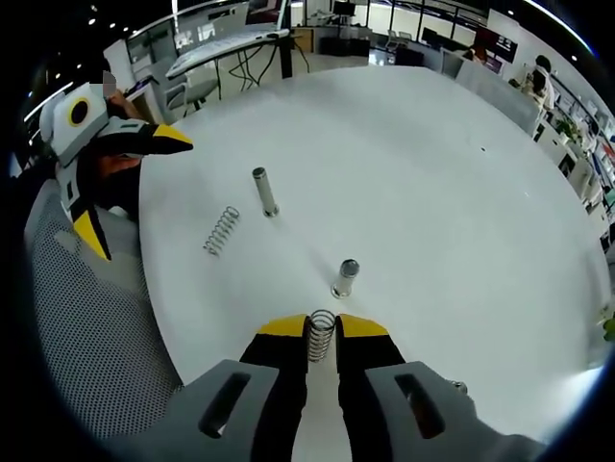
1. Report the depth value at the spot at (188, 101). Measure in centimeters. Digits only.
137.0
2. From where the camera sits, does the held spring at (319, 335) lie nearer than the loose spring at (222, 232)? Write 1 for yes and 0 for no.
1
3. What's farther from the viewpoint: the spot at (329, 239) or the spot at (166, 157)?
spot at (166, 157)
